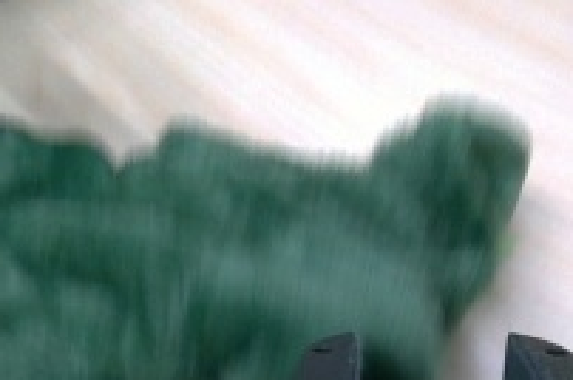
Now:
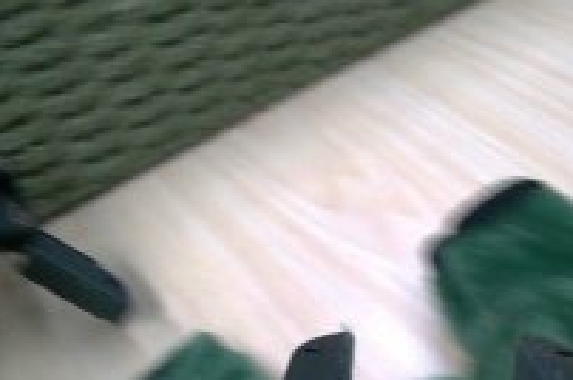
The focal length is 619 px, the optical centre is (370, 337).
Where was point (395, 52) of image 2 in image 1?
out of view
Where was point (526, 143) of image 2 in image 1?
[241, 48]
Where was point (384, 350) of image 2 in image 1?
hidden
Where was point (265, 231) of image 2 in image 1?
out of view
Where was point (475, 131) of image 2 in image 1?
[194, 38]
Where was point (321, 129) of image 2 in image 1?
[39, 36]
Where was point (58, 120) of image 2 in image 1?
out of view
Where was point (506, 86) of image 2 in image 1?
out of view
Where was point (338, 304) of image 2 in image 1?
hidden
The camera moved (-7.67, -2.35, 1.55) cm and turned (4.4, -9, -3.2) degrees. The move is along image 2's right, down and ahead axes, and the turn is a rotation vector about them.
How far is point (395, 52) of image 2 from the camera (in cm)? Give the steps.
In image 1: out of view, so can't triangulate
Estimated depth ≈ 33.5 cm
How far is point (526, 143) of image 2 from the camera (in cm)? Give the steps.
In image 1: (241, 48)
Lens distortion: small
Corrected for the turn = (241, 48) rotated by (-4.4, 9, 3.2) degrees = (357, 105)
Shift in x = 357 − 526 = -169 px
Pixels from centre = 357 − 370 = -13 px
Depth = (focal length × move right − pixels from centre × move ahead) ÷ shift = (619 × (-7.67) − (-13) × 1.55) ÷ (-169) = (-4747.73 − (-20.15)) ÷ (-169) = -4727.58 ÷ (-169) = 28.0 cm
